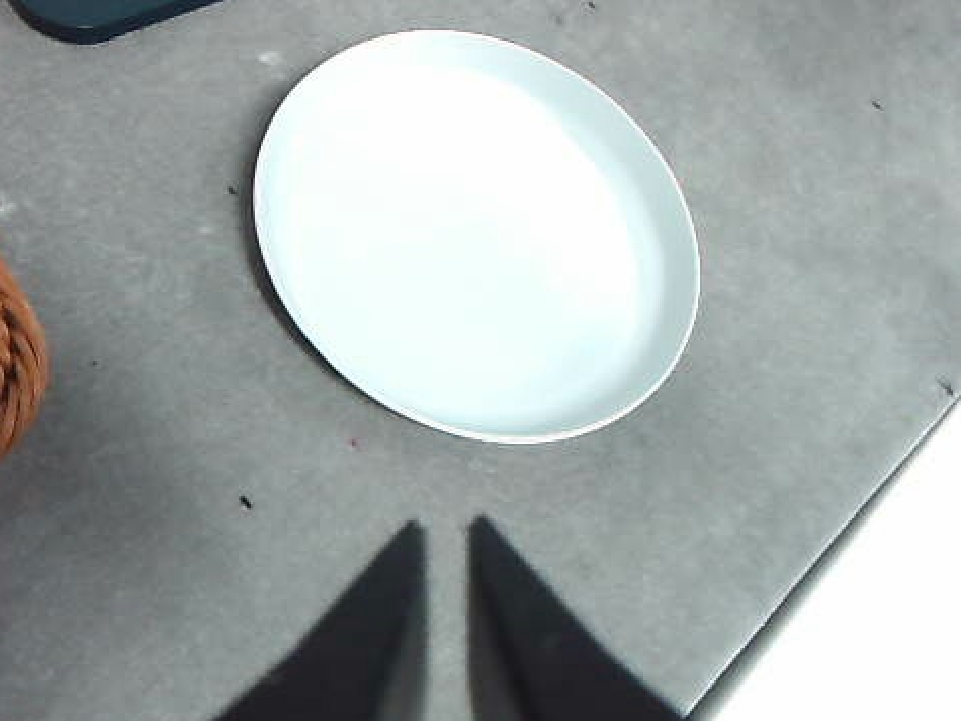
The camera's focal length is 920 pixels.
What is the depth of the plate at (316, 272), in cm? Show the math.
Actual size ≈ 18.7 cm
Opposite edges: (271, 118), (678, 355)
Apparent size = √((678 − 271)² + (355 − 118)²) = 471 px
Depth = focal length × actual size / apparent size = 920 × 18.7 / 471 = 36.5 cm
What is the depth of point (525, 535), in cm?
33.6
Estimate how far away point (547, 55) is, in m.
0.439
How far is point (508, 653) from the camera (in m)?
0.086
